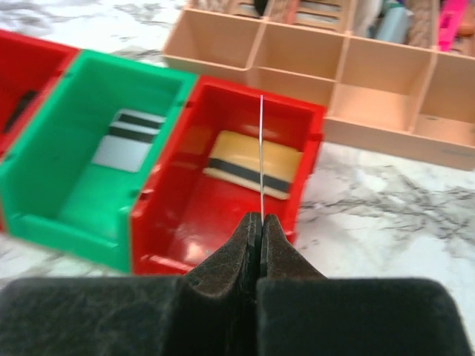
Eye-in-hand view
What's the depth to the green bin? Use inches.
approx. 12.7 in
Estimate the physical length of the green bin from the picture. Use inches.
approx. 7.1 in
